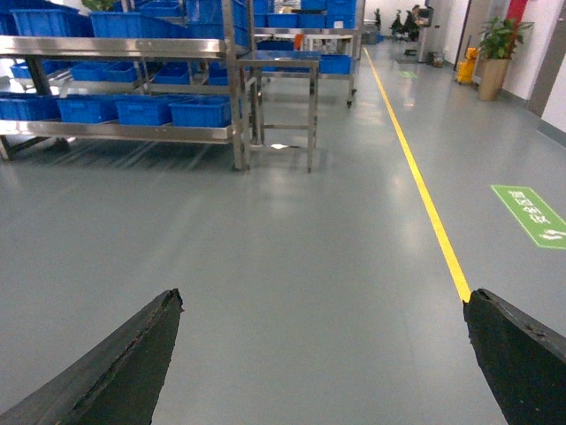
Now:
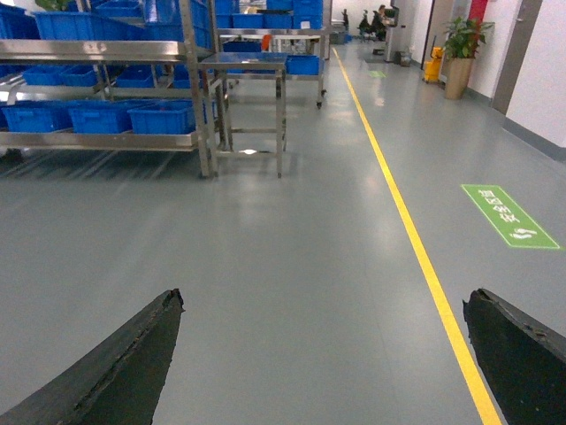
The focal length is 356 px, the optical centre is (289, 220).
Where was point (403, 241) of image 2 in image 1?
[430, 236]
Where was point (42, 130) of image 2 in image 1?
[90, 121]
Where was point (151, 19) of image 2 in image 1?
[194, 18]
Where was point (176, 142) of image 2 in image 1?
[212, 134]
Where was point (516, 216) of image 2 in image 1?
[546, 217]
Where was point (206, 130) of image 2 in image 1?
[241, 125]
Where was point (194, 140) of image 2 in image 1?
[229, 133]
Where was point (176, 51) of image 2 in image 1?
[217, 49]
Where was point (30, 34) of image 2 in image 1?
[85, 32]
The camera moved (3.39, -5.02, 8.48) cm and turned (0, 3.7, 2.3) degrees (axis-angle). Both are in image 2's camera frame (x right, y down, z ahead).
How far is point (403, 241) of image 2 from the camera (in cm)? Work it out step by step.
In image 1: (430, 236)
Lens distortion: small
Without the rotation = (430, 236) rotated by (0, -3.7, -2.3) degrees = (405, 231)
Parallax in y = 231 - 241 = -10 px
Pixels from centre = 231 - 220 = 11 px
Depth = (focal length × move down - pixels from centre × move ahead) / parallax = (356 × (-5.02) - 11 × 8.48) / (-10) = (-1787.12 - 93.28) / (-10) = -1880.4 / (-10) = 188.0 cm
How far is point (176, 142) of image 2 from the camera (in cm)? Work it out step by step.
In image 1: (212, 134)
Lens distortion: small
Without the rotation = (212, 134) rotated by (0, -3.7, -2.3) degrees = (184, 136)
Parallax in x = 184 - 176 = 8 px, too small to triangulate
Depth ≈ 230.5 cm
